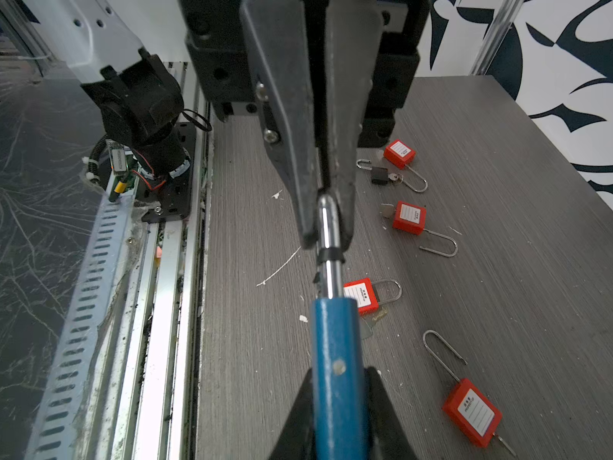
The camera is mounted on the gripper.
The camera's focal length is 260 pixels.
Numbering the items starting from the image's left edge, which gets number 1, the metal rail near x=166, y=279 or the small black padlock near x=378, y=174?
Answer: the metal rail
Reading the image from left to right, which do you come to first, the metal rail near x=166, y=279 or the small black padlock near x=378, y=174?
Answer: the metal rail
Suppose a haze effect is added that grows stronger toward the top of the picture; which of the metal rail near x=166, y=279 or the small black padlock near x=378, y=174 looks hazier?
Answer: the small black padlock
